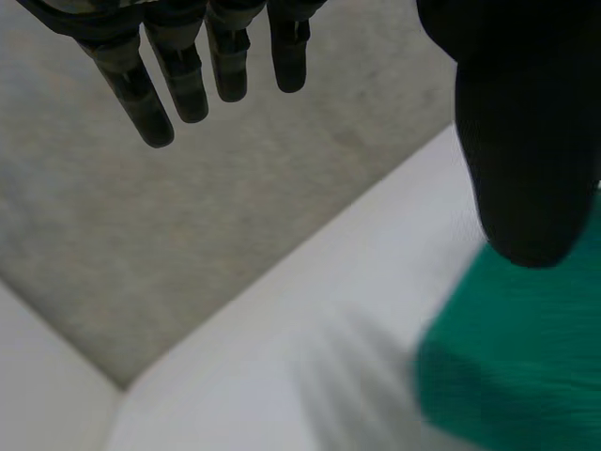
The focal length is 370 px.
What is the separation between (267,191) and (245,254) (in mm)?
120

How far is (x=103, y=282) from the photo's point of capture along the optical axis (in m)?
0.617

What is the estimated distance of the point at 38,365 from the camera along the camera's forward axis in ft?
1.691

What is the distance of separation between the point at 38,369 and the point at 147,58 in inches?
19.14

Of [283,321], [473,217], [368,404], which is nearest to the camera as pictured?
[368,404]

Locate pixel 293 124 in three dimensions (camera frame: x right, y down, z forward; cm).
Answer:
(-1.4, -18.4, 65.2)

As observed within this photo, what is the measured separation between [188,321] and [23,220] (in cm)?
30.8

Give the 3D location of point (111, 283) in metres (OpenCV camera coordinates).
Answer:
(-0.322, 0.092, 0.620)

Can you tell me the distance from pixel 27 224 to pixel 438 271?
23.95 inches

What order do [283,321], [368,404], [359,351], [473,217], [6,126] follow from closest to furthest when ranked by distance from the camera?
[368,404] → [359,351] → [473,217] → [283,321] → [6,126]

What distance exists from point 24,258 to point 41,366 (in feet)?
0.582

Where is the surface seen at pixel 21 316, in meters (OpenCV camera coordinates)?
(-0.426, 0.133, 0.555)

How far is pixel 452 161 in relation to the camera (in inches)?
22.21

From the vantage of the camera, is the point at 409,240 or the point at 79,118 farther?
the point at 79,118

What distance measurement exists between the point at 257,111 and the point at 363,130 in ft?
0.652

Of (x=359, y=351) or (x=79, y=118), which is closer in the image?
(x=359, y=351)

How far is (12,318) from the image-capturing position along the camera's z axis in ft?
1.757

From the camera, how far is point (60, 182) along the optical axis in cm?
57.9

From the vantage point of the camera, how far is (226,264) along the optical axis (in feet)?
2.173

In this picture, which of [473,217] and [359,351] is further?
[473,217]

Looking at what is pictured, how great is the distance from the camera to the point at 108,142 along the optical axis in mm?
586

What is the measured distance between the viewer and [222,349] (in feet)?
1.690

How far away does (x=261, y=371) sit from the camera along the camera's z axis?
40.1cm
